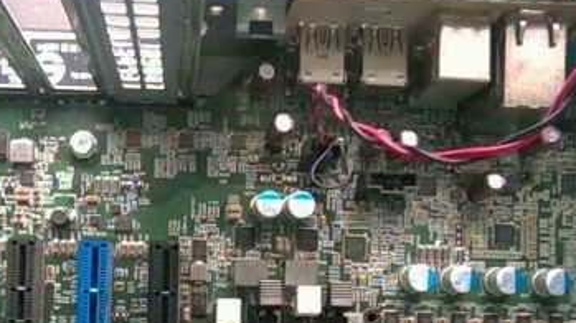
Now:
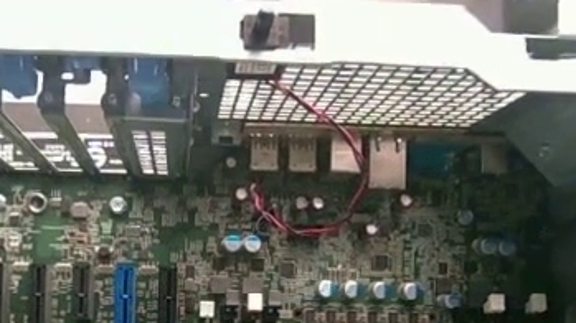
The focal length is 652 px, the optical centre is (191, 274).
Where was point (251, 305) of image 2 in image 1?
[303, 305]
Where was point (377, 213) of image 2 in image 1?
[497, 158]
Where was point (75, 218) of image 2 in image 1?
[14, 164]
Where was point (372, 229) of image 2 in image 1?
[496, 182]
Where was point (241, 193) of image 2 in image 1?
[283, 122]
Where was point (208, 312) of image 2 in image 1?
[232, 316]
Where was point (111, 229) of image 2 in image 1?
[72, 183]
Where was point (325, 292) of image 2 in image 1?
[419, 284]
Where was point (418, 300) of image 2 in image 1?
[564, 297]
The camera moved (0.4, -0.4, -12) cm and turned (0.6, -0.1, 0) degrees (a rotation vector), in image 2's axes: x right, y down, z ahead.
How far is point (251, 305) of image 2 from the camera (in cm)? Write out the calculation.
In image 1: (303, 305)
Lens distortion: small
Corrected for the turn = (303, 305) rotated by (-0.6, 0.1, 0) degrees = (304, 312)
Parallax in x = 304 - 251 = 53 px
Pixels from centre = 304 - 191 = 113 px
Depth = (focal length × move right - pixels from centre × move ahead) / parallax = (652 × 0.4 - 113 × (-12)) / 53 = (260.8 - (-1356)) / 53 = 1616.8 / 53 = 30.5 cm
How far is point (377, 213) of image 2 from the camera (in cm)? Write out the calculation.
In image 1: (497, 158)
Lens distortion: small
Corrected for the turn = (497, 158) rotated by (-0.6, 0.1, 0) degrees = (498, 165)
Parallax in x = 498 - 377 = 121 px
Pixels from centre = 498 - 191 = 307 px
Depth = (focal length × move right - pixels from centre × move ahead) / parallax = (652 × 0.4 - 307 × (-12)) / 121 = (260.8 - (-3684)) / 121 = 3944.8 / 121 = 32.6 cm
